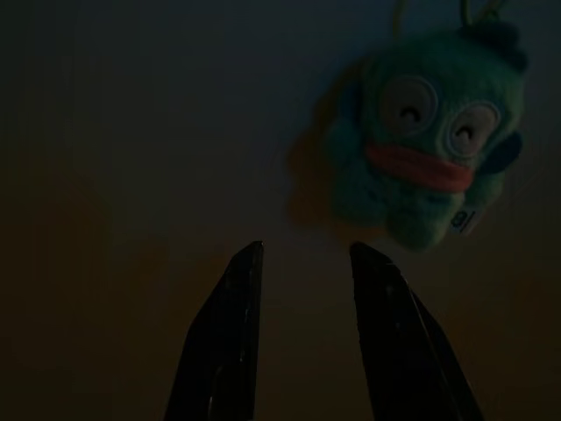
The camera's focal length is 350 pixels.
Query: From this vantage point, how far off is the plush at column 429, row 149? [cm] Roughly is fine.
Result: That's 15 cm.
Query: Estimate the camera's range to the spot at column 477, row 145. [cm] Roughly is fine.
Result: Somewhere near 15 cm.
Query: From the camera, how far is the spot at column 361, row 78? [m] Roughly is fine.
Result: Looks like 0.16 m.
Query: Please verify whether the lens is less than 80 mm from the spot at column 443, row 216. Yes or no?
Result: no
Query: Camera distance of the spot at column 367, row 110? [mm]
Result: 158 mm from the camera.
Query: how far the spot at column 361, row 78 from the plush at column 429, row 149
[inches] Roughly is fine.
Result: approx 2 in
